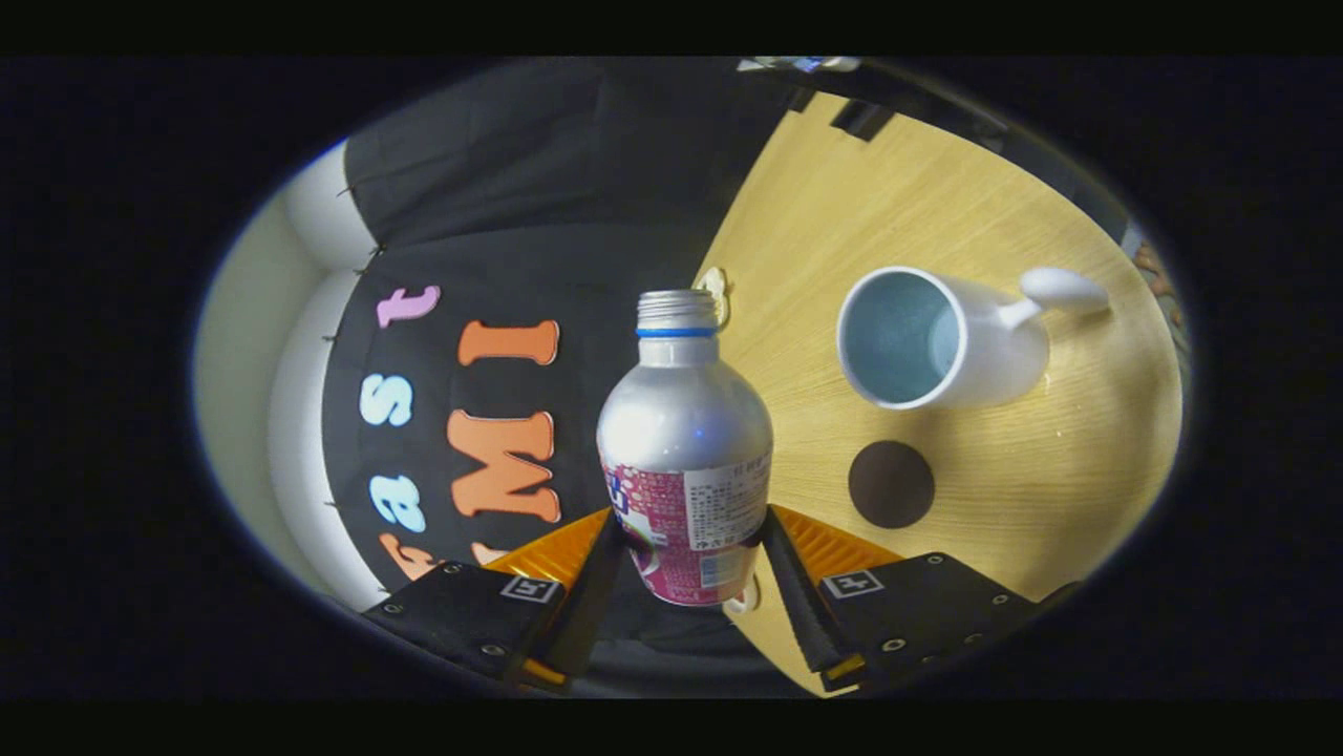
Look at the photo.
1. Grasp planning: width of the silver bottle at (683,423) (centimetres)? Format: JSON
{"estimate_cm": 5.6}
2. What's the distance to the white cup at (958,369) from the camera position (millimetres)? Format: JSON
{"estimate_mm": 73}
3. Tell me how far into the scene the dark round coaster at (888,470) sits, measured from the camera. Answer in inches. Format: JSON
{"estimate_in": 6.9}
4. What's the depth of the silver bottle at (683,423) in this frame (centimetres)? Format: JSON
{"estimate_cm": 9.7}
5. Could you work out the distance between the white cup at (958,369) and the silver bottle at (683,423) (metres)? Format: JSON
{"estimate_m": 0.083}
